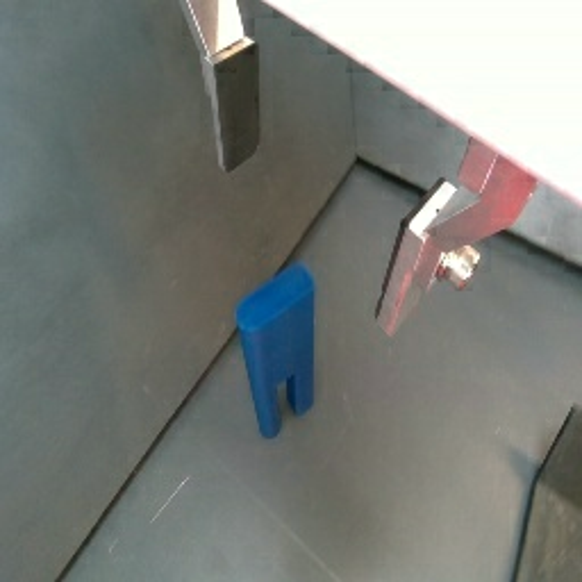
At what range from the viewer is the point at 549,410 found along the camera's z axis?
0.784 feet

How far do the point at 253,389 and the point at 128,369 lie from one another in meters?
0.088

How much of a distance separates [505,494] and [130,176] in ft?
0.924

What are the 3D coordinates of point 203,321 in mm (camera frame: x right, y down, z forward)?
(-58, 15, 258)

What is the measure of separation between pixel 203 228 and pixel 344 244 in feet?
0.415

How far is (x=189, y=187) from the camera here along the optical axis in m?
0.256

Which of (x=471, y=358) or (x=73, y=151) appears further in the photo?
(x=471, y=358)

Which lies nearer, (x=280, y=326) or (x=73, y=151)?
(x=280, y=326)

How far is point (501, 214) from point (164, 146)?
8.56 inches

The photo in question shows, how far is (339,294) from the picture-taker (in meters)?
0.293

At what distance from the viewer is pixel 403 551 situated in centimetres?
20.6

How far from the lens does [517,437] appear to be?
0.232 metres

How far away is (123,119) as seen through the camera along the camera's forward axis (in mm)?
232

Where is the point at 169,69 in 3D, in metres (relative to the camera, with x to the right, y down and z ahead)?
(-0.081, -0.119, 0.250)

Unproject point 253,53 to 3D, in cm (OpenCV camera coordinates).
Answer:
(-1.1, -6.2, 12.2)

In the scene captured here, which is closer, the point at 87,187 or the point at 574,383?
the point at 87,187

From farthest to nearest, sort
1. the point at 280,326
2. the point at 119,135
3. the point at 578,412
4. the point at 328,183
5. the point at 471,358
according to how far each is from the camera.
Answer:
the point at 328,183, the point at 471,358, the point at 119,135, the point at 578,412, the point at 280,326

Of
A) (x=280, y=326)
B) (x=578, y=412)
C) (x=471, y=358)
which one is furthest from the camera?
(x=471, y=358)

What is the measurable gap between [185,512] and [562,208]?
0.331 metres

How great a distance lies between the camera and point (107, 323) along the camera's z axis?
22.2cm

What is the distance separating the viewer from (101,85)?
22.5cm

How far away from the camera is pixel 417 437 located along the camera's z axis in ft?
0.773

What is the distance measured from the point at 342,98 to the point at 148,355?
0.837 feet
